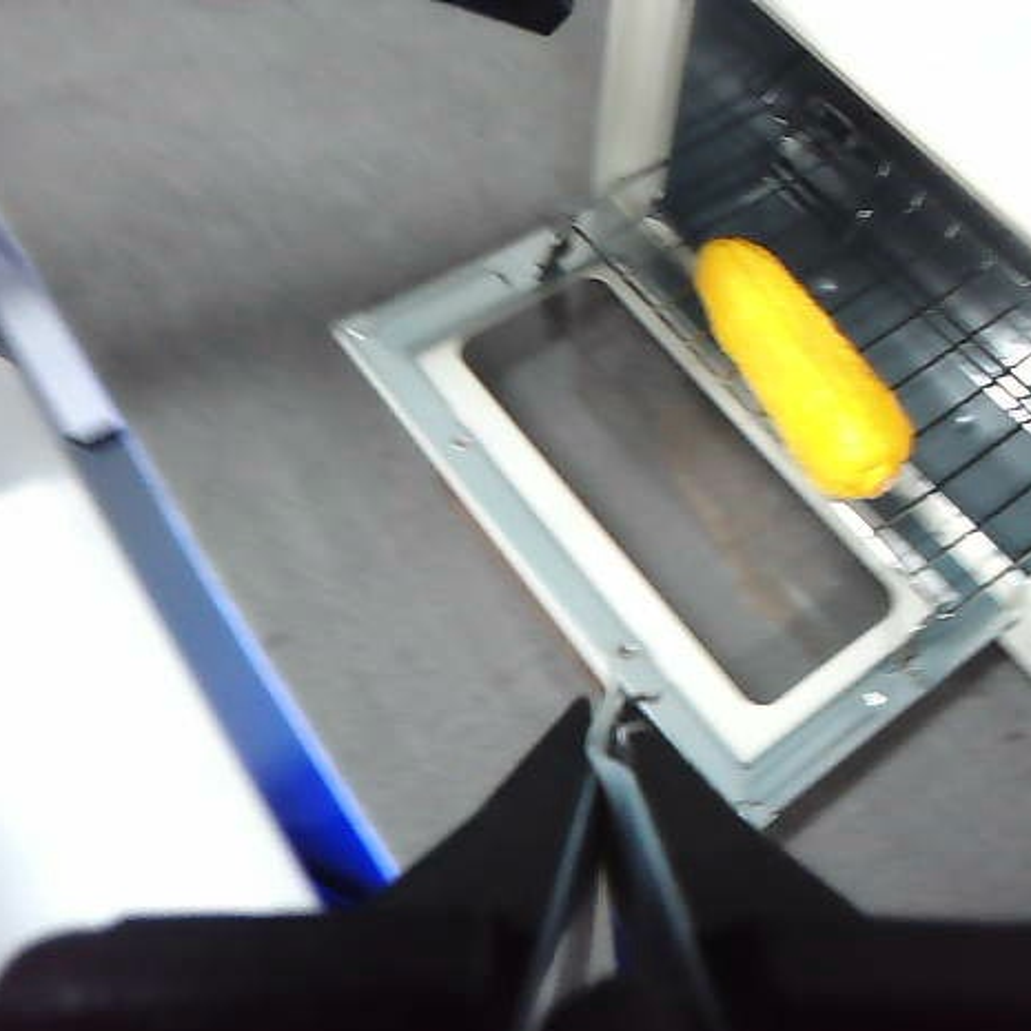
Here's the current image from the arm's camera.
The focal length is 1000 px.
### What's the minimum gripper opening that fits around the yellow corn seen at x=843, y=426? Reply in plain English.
A gripper closing on the yellow corn seen at x=843, y=426 needs an opening of about 3.9cm.

